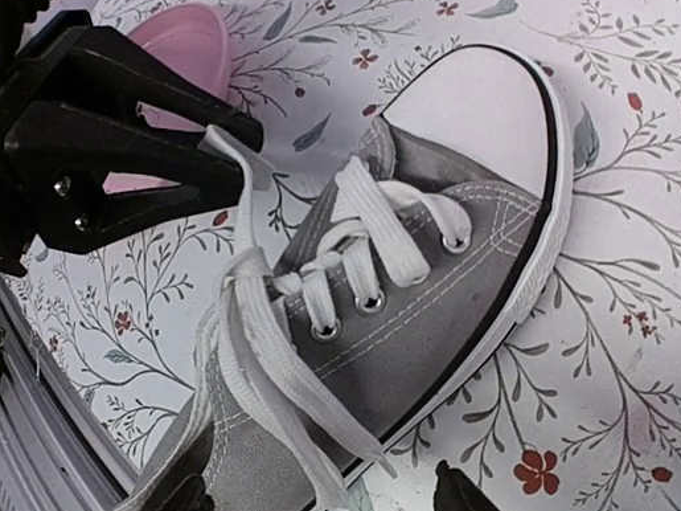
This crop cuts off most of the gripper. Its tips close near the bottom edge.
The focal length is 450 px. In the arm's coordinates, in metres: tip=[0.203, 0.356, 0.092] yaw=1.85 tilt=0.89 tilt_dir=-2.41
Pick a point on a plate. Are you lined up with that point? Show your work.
Plate: at (189, 40)
Where the gripper would land if it went straight down: (424, 457)
Offset right in the image ≈ -0.144 m
Offset up in the image ≈ 0.282 m
Image right, in the arm's axes = (cos(yaw), sin(yaw)) = (cos(1.85), sin(1.85)) = (-0.276, 0.961)
Image up, in the arm's axes = (-sin(yaw), cos(yaw)) = (-0.961, -0.276)
Move = offset right × image right + offset up × image up = -0.144 × (-0.276, 0.961) + 0.282 × (-0.961, -0.276) = (-0.231, -0.216) m
New position = tip + move = (0.203, 0.356) + (-0.231, -0.216) = (-0.028, 0.140) m
Length of the move = √((-0.231)² + (-0.216)²) = 0.316 m
Lined up (within 0.02 m)? 0.316 ≥ 0.02, so no
